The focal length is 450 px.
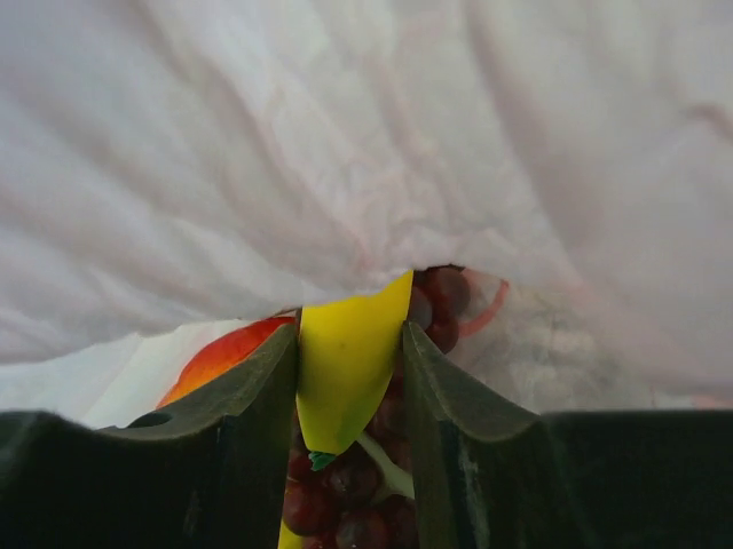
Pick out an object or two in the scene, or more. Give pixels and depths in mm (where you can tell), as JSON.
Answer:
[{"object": "yellow banana", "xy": [347, 360]}, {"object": "red apple", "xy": [223, 355], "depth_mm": 227}]

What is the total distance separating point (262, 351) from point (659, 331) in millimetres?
154

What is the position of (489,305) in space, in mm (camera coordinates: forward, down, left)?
(212, 14, -57)

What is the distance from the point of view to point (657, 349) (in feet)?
0.572

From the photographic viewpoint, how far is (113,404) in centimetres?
36.7

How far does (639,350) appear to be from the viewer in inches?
6.98

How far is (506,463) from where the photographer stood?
44 mm

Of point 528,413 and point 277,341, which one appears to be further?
point 277,341

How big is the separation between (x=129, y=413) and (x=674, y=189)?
0.382 metres

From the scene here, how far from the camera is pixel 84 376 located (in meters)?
0.400

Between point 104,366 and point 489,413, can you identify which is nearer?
point 489,413

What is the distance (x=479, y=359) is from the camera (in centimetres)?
21.0

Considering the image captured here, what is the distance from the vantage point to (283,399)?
0.113m

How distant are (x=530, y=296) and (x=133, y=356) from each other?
31.5 cm

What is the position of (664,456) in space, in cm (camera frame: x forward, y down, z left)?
(3.2, 1.3, -2.1)

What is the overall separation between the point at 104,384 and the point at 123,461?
0.397 metres

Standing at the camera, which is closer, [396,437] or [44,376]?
[396,437]

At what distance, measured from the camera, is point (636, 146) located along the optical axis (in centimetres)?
13.1
